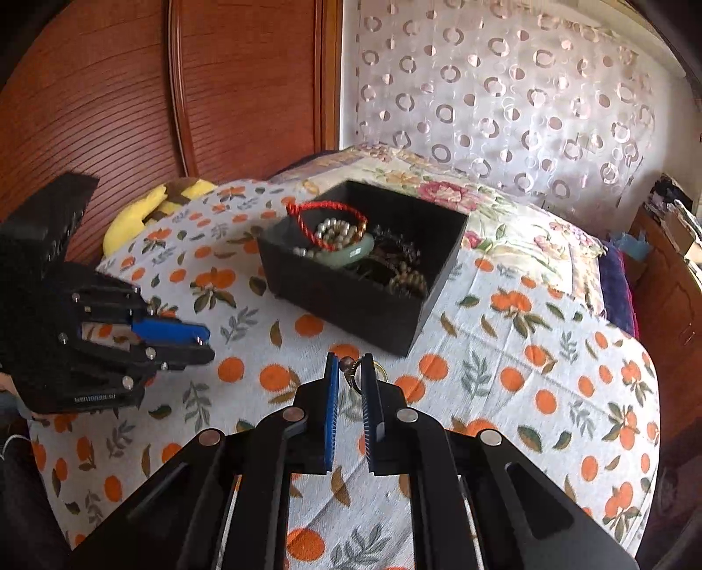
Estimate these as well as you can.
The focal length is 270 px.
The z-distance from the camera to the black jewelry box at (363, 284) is 0.152 m.
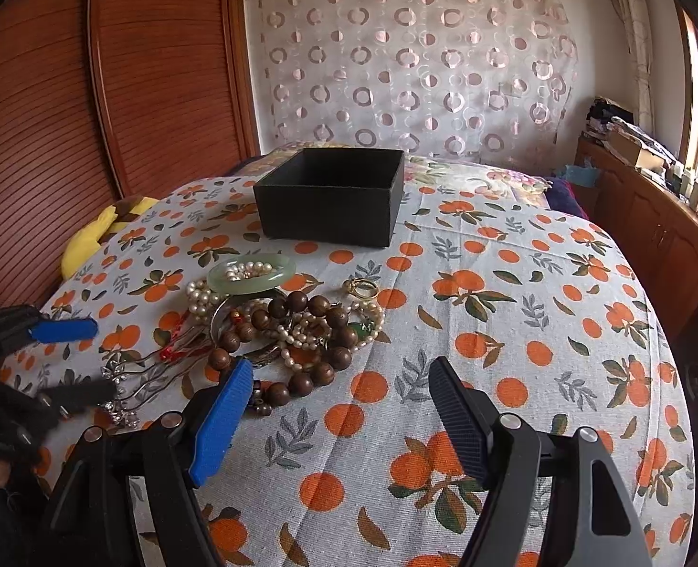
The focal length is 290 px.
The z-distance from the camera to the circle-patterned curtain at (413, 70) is 1.565 m.
